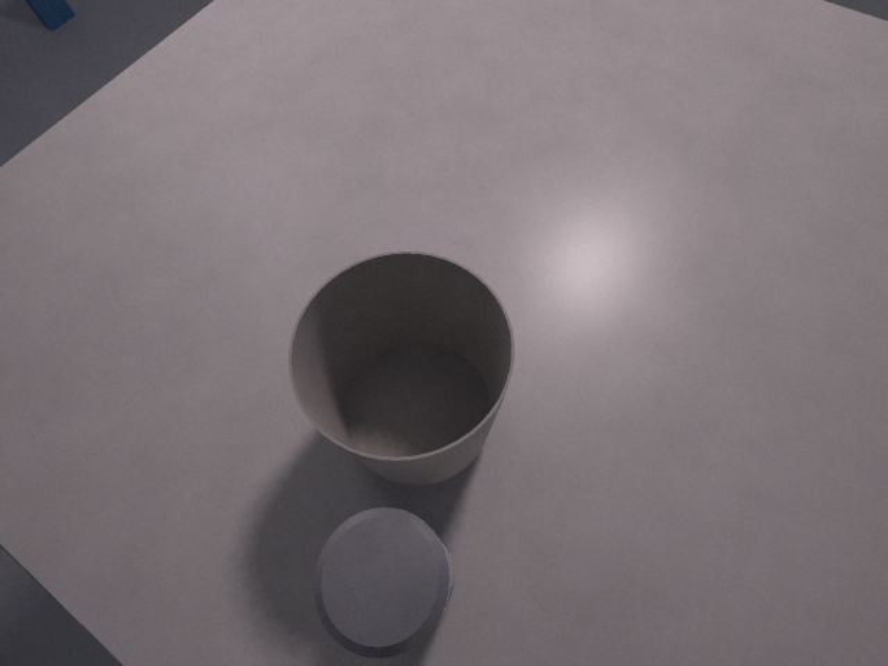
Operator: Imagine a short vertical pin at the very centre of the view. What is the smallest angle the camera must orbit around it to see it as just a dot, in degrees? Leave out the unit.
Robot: 25
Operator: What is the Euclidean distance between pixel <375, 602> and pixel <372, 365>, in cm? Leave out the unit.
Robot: 19
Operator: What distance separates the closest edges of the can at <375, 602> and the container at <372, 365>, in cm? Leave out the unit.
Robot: 2
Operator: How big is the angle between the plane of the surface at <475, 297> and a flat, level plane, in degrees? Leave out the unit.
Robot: 87
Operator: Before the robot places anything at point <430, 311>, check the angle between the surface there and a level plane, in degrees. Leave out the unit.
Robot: 87
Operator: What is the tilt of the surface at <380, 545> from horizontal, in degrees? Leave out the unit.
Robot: 0
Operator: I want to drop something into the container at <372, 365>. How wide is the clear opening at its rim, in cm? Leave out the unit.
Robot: 11
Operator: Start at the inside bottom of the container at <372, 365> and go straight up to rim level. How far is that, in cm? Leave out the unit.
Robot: 11
